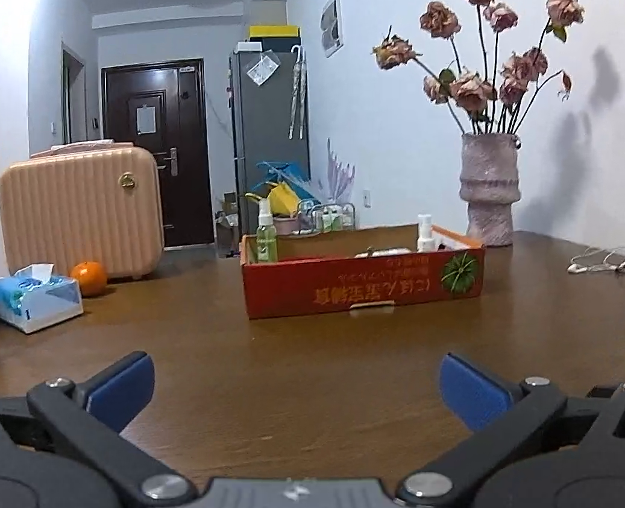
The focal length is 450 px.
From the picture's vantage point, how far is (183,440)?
0.306 m

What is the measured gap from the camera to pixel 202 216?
4.996 m

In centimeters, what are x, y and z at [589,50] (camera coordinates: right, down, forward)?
(59.8, -43.1, 76.1)

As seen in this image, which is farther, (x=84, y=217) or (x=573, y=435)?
(x=84, y=217)

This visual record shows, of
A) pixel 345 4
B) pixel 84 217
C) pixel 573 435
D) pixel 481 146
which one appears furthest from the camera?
pixel 345 4

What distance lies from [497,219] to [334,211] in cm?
150.5

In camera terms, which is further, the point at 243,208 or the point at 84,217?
the point at 243,208

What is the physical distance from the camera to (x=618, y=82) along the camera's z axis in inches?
27.85

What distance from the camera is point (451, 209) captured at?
4.861 feet

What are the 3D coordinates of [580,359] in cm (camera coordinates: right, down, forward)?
(26.7, 10.5, 38.3)

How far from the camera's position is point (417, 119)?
5.395 feet

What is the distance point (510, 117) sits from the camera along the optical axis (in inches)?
33.57

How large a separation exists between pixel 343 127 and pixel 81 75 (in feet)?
9.660

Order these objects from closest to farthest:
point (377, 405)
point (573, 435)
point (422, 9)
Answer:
point (573, 435) → point (377, 405) → point (422, 9)

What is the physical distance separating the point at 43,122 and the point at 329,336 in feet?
10.248

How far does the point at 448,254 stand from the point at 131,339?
1.362 ft

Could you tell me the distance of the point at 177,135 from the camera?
15.560 ft

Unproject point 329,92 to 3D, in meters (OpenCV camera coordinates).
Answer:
(0.114, -1.022, 2.725)

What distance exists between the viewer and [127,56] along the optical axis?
4.401m

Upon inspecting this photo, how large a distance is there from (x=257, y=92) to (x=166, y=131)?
6.343ft

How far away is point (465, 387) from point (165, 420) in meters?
0.283

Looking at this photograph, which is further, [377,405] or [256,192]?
[256,192]

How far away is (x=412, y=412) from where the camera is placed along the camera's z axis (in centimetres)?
33.4
